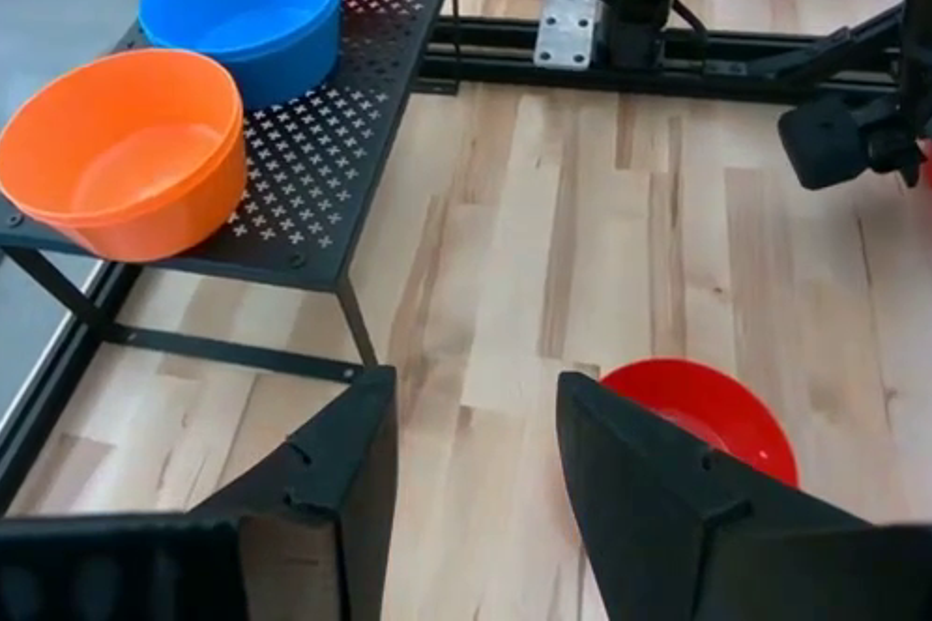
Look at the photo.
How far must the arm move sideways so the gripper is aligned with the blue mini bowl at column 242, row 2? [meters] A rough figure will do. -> left: 0.13 meters
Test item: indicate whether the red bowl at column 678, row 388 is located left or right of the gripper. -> right
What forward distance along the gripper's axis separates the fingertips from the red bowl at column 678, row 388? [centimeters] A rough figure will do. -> 23 centimeters
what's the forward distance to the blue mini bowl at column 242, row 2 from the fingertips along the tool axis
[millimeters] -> 344 millimeters
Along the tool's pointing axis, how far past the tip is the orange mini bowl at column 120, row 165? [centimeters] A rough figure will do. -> 24 centimeters
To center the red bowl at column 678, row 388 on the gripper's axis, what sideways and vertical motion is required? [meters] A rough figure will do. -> right: 0.14 meters, down: 0.13 meters
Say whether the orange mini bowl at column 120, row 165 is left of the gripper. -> yes
